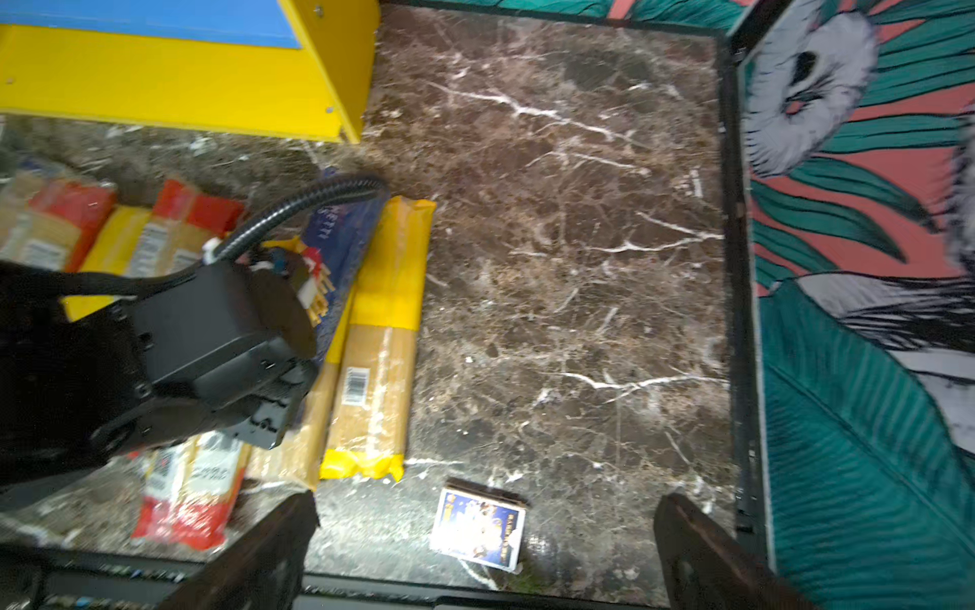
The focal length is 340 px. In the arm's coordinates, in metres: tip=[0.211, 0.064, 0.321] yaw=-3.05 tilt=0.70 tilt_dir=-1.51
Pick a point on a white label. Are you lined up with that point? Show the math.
White label: at (357, 375)
Spot straight below the gripper: (476, 428)
Gap right in the picture ≈ -0.135 m
Gap up in the picture ≈ 0.054 m
Picture right, in the arm's axes = (cos(yaw), sin(yaw)) = (cos(-3.05), sin(-3.05)) = (-0.996, -0.091)
Picture up, in the arm's axes = (-sin(yaw), cos(yaw)) = (0.091, -0.996)
Move = gap right × picture right + gap up × picture up = -0.135 × (-0.996, -0.091) + 0.054 × (0.091, -0.996) = (0.139, -0.041) m
Target = tip + move = (0.211, 0.064) + (0.139, -0.041) = (0.350, 0.023) m
Length of the move = √(0.139² + (-0.041)²) = 0.145 m
Lined up (within 0.02 m)? 0.145 ≥ 0.02, so no
